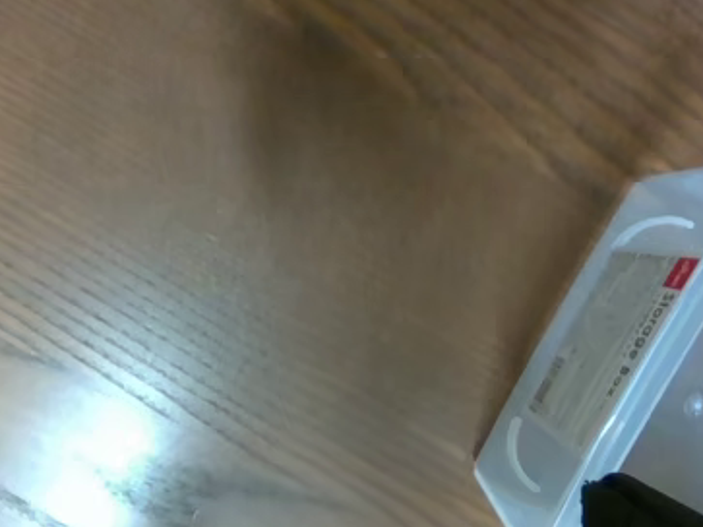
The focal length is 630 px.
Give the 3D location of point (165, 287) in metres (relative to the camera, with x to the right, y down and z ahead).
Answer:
(-0.084, 0.011, 0.277)

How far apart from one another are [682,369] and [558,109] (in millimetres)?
139

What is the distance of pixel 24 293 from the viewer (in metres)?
0.267

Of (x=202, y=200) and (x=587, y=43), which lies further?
(x=587, y=43)

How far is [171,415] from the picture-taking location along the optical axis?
0.282m

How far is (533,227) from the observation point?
0.991ft

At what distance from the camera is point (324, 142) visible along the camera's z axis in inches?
11.15

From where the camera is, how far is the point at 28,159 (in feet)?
0.862

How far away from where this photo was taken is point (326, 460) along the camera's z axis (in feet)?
0.971

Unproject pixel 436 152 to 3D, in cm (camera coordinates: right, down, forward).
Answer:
(3.7, -5.0, 29.2)

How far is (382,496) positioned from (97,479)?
0.135 m

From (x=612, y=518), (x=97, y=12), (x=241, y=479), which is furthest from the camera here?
(x=241, y=479)

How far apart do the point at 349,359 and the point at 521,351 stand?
83 mm

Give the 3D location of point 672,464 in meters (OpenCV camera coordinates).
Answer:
(0.157, 0.099, 0.323)

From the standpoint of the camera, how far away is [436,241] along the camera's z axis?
29.5 cm

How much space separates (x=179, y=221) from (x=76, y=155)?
53mm

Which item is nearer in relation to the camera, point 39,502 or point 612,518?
point 612,518

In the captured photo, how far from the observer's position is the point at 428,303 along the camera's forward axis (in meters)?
0.297

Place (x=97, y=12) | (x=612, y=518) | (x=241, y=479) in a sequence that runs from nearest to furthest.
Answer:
(x=612, y=518)
(x=97, y=12)
(x=241, y=479)

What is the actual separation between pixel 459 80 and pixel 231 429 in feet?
0.623

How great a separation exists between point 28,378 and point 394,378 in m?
0.169

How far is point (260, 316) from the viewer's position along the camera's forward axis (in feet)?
0.936
